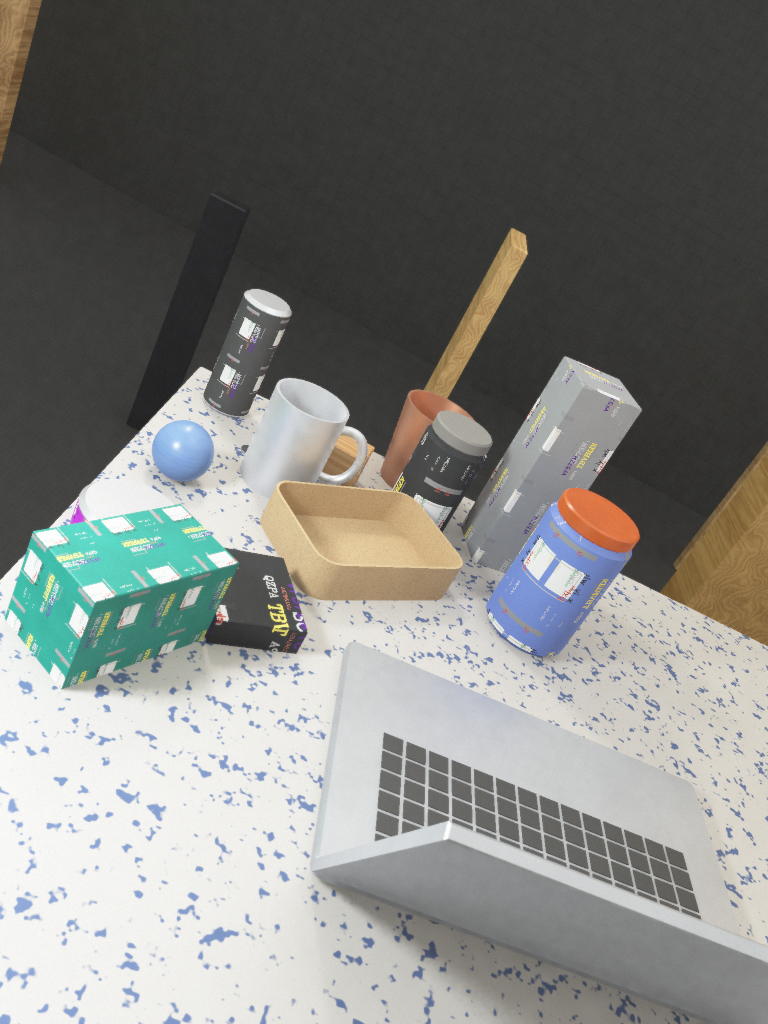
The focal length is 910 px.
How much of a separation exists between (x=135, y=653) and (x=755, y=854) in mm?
553

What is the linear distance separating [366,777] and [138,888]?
181mm

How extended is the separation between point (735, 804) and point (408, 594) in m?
0.355

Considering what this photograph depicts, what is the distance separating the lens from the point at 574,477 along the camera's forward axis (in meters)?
0.937

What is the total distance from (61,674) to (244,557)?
20.3 cm

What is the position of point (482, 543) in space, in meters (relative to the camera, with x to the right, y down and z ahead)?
(0.105, 0.034, 0.974)

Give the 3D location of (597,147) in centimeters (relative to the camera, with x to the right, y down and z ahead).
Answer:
(85.1, -145.3, 364.3)

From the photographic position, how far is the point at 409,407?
1.001 meters

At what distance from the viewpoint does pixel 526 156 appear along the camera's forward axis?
371.6 cm

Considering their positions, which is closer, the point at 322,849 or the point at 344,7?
the point at 322,849

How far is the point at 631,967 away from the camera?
1.704ft

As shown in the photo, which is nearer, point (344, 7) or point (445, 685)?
point (445, 685)

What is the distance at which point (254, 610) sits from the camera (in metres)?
0.707

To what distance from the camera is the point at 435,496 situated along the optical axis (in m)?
0.944

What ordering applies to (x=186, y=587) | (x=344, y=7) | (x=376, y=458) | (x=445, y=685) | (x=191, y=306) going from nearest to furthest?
(x=186, y=587) < (x=445, y=685) < (x=376, y=458) < (x=191, y=306) < (x=344, y=7)

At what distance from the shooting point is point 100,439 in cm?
244.4

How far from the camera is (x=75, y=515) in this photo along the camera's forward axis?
2.333 ft
